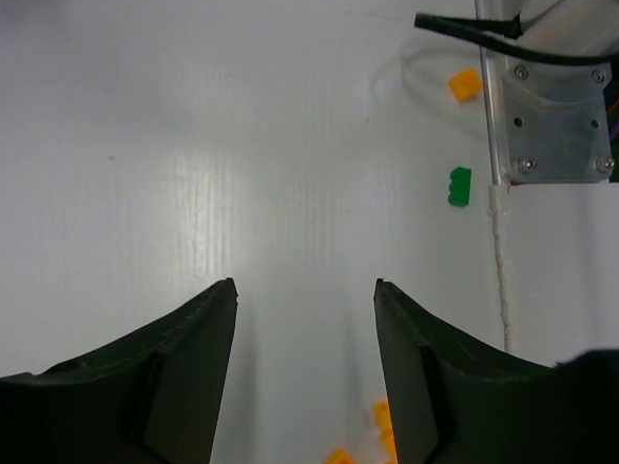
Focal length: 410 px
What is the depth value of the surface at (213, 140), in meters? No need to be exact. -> 0.25
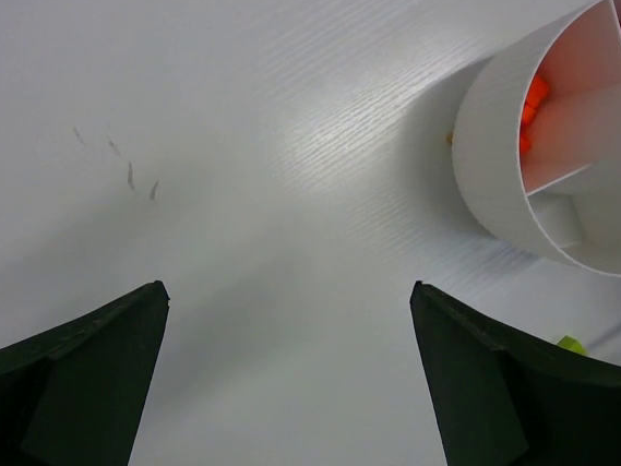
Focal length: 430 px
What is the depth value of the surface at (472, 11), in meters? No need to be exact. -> 0.29
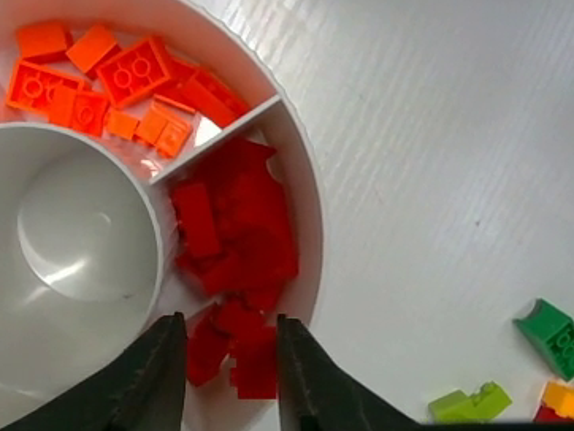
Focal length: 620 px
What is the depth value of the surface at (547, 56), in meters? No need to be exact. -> 0.27
